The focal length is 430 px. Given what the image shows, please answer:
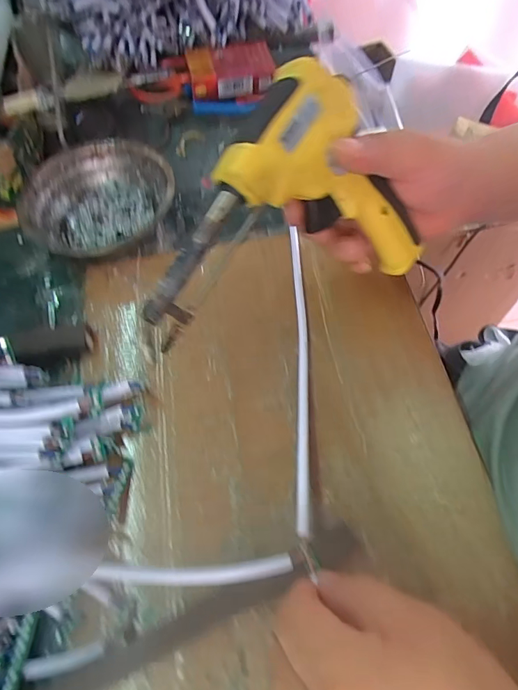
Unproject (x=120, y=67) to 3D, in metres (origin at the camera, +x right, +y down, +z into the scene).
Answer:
(-0.150, -0.300, 0.465)

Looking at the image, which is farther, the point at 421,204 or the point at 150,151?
the point at 150,151

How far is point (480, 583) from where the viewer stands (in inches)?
9.55

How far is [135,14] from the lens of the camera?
0.456m

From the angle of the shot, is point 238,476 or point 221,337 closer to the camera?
point 238,476

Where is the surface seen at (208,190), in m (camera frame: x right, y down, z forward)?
(-0.048, -0.146, 0.404)

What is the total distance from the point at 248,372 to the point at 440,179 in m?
0.181

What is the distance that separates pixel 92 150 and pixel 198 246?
0.229 meters

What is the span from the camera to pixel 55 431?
26.4 cm

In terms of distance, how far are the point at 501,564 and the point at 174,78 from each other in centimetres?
53.3

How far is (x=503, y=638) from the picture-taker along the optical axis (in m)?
0.229

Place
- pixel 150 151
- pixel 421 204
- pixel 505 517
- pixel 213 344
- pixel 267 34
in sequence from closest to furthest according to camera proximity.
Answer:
pixel 505 517
pixel 421 204
pixel 213 344
pixel 150 151
pixel 267 34

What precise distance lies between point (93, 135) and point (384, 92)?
382 millimetres

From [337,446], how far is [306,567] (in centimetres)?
7.9

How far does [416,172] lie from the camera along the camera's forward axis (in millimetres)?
261

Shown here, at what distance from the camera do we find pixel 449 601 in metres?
0.238

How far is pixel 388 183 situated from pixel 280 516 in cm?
21.9

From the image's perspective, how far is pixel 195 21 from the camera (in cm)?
47.7

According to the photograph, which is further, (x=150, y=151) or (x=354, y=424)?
(x=150, y=151)

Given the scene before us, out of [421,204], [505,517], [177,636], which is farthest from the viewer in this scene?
[421,204]

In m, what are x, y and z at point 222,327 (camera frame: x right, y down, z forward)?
(-0.028, -0.014, 0.332)

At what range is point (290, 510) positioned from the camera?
266 mm

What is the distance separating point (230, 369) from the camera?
317mm
